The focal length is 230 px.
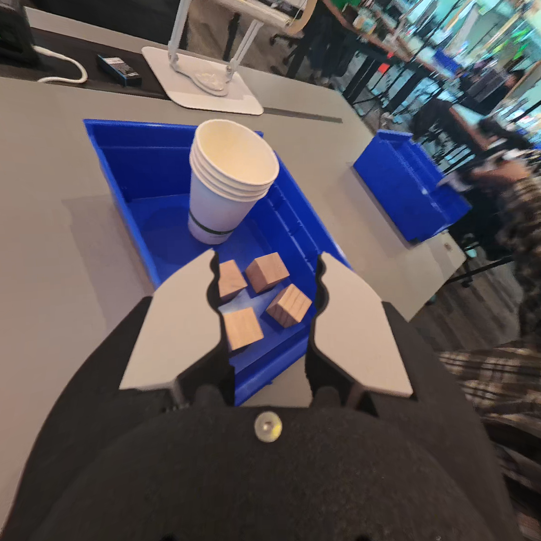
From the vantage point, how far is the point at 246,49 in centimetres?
48.3

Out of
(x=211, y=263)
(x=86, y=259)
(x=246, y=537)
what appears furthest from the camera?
(x=86, y=259)

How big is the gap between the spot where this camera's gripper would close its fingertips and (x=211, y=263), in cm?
4.3

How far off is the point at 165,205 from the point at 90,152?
0.381 ft

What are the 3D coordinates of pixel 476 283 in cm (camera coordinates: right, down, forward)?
(222.7, 13.5, 245.2)

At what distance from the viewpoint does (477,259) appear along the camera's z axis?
2.72 meters

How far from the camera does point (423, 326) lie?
1.71 metres

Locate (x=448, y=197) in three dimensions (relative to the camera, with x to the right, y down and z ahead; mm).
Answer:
(519, -212, 662)

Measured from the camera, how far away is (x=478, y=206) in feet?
5.84

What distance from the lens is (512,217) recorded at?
49.4 centimetres

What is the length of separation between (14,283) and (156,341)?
0.822 feet

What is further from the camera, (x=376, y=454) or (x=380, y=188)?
(x=380, y=188)

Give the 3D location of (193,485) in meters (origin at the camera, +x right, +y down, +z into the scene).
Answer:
(-0.014, 0.039, 0.041)

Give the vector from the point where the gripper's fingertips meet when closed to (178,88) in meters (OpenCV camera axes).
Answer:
(-0.177, -0.341, 0.296)

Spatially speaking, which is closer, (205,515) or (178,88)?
(205,515)

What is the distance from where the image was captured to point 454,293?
7.014ft

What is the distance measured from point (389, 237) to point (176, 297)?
59.0cm

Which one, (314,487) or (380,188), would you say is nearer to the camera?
(314,487)

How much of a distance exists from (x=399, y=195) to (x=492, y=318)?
2.61 meters

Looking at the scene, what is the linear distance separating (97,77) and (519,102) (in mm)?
4857

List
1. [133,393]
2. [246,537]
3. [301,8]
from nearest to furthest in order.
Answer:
[246,537], [133,393], [301,8]

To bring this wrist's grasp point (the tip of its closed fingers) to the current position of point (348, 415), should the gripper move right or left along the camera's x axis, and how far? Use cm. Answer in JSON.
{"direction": "right", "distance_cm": 1.9}

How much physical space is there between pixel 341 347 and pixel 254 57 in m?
3.25

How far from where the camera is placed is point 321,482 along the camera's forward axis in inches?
1.64

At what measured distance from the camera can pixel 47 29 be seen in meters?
0.36

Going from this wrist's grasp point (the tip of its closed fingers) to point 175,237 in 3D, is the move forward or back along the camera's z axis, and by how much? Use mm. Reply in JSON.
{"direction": "forward", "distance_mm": 165}

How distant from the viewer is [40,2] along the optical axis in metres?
0.85
